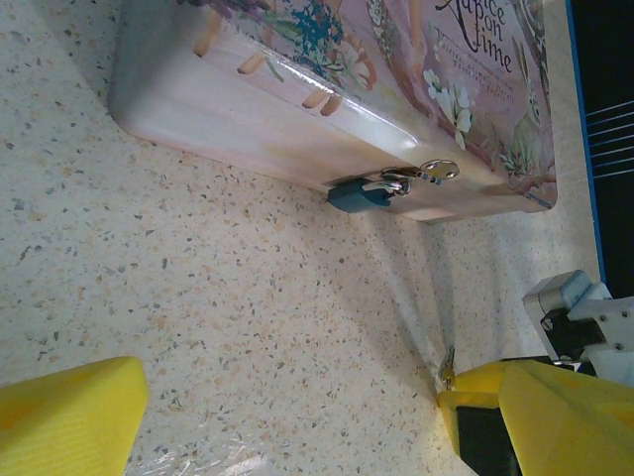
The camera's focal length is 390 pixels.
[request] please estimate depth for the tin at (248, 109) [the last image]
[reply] 12.9 cm
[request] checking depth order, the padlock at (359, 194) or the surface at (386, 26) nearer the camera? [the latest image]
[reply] the surface at (386, 26)
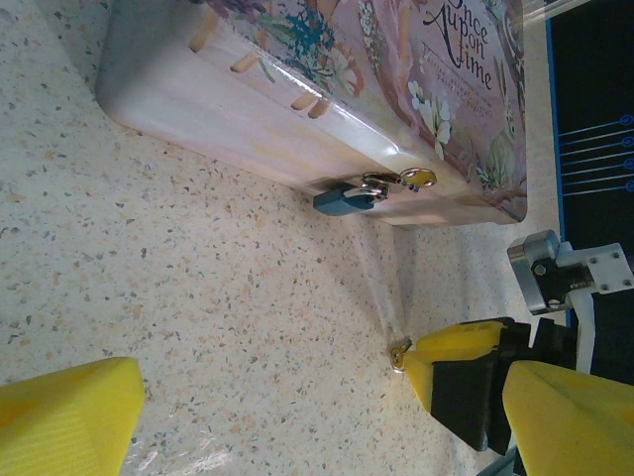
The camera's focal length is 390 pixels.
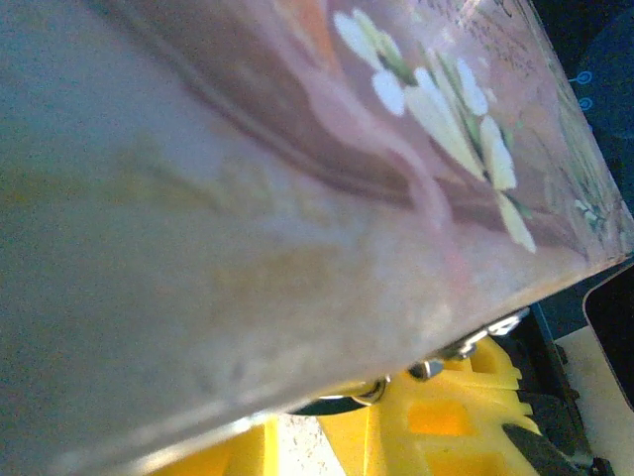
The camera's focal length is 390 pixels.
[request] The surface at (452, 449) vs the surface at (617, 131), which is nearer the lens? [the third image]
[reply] the surface at (452, 449)
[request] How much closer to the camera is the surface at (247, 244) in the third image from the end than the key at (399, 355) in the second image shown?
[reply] 9.3 cm
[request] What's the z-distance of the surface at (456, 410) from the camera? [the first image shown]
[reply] 24.0 cm
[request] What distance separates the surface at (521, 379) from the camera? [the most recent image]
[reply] 13.0 cm
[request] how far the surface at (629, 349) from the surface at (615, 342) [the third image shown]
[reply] 0.4 cm
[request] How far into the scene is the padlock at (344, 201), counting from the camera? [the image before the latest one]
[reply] 19.5 cm
